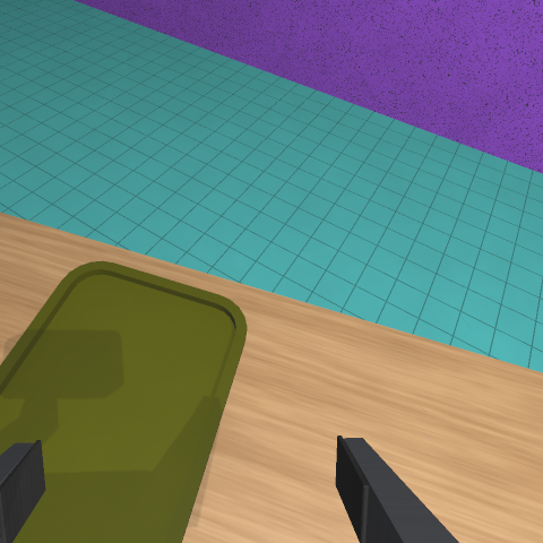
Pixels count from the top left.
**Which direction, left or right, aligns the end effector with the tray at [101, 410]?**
Left.

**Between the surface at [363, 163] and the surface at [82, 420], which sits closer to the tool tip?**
The surface at [82, 420].

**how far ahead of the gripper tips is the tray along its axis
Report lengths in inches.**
Approximately 4.5 inches.

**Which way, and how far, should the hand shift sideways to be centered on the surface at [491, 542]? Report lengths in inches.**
6.2 inches to the right.

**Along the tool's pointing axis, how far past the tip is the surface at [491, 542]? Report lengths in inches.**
Approximately 3.0 inches.

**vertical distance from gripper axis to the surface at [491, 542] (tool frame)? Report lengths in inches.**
4.1 inches down.

